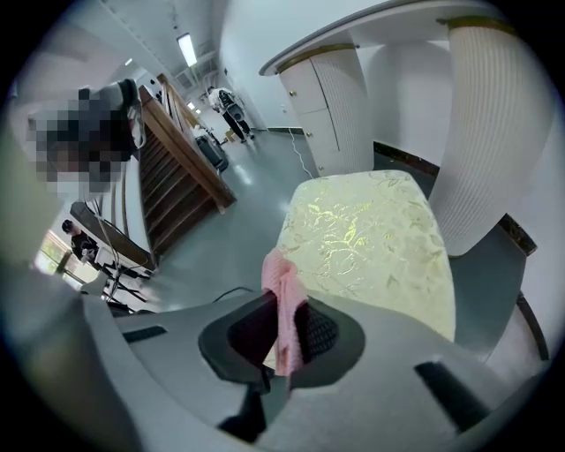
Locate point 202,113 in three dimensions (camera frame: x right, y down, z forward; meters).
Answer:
(-2.930, -3.849, 3.533)

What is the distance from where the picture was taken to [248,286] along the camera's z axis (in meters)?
0.674

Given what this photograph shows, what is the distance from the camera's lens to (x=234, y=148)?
2973 mm

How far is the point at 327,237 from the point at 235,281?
73.6 cm

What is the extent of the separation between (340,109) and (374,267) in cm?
65.0

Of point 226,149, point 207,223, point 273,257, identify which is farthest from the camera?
point 226,149

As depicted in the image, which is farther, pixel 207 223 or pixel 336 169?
pixel 207 223

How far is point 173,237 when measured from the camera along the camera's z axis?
132.9 cm

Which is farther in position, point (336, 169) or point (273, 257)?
point (336, 169)

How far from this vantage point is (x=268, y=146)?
6.345ft

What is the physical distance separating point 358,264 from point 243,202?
117.7 cm

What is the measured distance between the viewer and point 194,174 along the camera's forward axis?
0.970m

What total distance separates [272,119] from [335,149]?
2171 mm

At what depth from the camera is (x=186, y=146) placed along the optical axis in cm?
82.3

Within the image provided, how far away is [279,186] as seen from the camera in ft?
3.634

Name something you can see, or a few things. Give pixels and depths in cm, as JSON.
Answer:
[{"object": "pink cloth", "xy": [281, 290], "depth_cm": 9.8}]

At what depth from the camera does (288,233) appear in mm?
219

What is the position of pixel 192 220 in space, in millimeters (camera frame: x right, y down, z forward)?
(-1043, -2, 1340)
